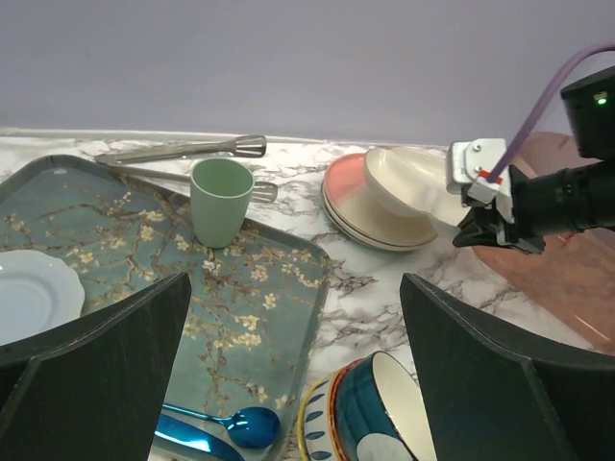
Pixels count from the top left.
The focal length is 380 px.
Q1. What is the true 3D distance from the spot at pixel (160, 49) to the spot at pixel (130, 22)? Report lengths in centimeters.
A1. approx 5.1 cm

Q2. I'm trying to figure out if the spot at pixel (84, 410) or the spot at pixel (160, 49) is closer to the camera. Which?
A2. The spot at pixel (84, 410) is nearer the lens.

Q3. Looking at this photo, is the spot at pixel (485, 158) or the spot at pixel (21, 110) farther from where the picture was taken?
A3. The spot at pixel (21, 110) is further away.

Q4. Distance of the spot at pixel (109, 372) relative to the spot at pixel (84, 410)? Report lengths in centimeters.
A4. 1.1 cm

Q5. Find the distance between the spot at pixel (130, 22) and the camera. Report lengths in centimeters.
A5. It's 52.5 cm away.

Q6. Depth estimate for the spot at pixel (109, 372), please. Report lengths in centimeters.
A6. 9.2 cm or so.

